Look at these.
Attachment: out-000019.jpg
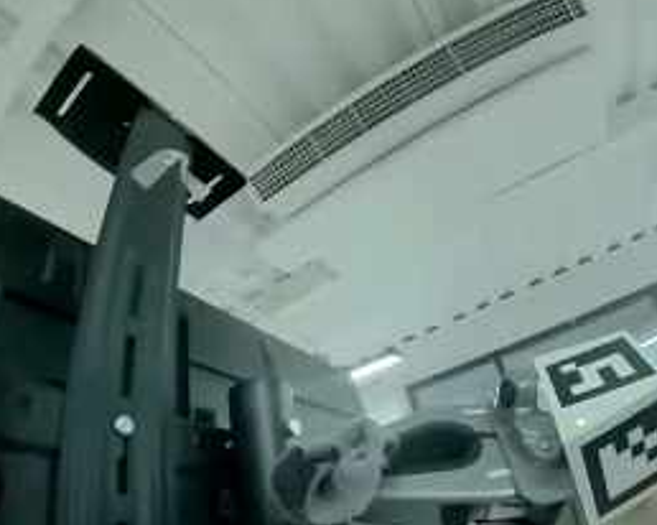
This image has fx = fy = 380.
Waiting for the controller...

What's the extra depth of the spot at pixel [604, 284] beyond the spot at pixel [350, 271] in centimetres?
93 cm
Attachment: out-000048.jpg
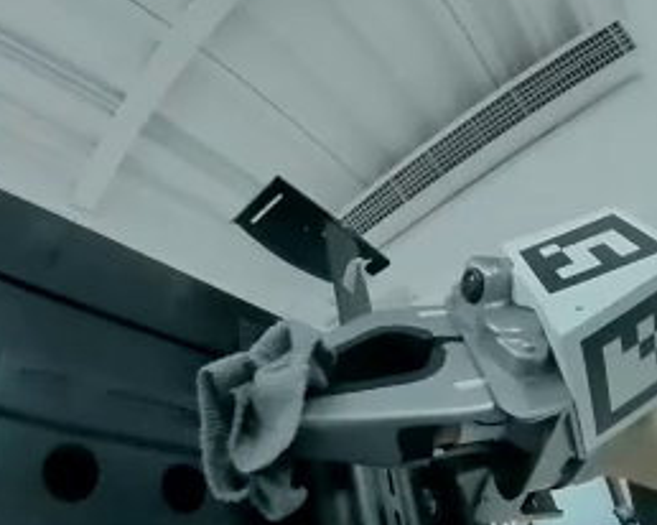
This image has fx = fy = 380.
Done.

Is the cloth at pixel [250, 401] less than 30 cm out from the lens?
yes
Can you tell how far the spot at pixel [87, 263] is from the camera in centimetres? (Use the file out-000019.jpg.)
38 cm
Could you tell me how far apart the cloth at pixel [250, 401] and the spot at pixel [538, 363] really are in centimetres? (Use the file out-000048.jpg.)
12 cm
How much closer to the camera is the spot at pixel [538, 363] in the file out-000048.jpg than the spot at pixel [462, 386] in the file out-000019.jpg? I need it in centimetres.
343 cm
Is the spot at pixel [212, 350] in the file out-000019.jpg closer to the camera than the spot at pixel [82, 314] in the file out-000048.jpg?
no
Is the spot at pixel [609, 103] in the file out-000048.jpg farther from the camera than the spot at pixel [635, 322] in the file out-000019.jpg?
no
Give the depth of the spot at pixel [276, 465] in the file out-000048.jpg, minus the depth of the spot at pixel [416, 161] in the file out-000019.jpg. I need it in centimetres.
-142 cm
